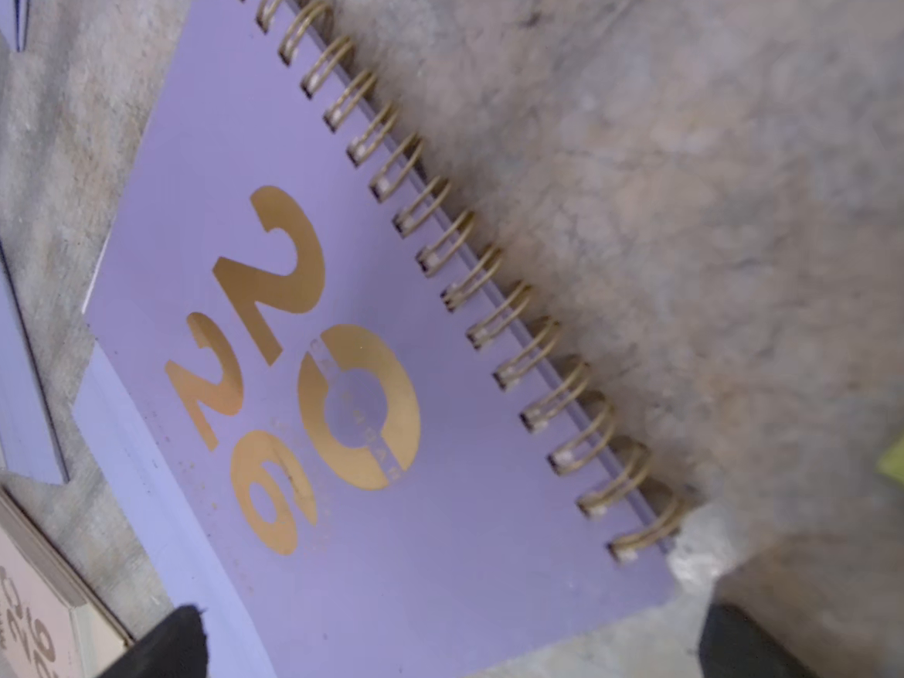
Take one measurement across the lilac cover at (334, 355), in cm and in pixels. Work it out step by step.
True span ≈ 16.0 cm
Endpoints: (176, 52), (496, 664)
Span in the image = sqrt((496 - 176)^2 + (664 - 52)^2) = 691 px
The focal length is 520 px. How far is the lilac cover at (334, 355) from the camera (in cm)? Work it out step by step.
Depth = focal length * true span / span in the image = 520 * 16.0 / 691 = 12.0 cm
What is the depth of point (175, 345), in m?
0.16
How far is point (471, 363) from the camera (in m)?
0.10
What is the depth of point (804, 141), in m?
0.07
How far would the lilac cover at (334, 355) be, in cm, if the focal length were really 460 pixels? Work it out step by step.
Depth = focal length * true span / span in the image = 460 * 16.0 / 691 = 10.7 cm
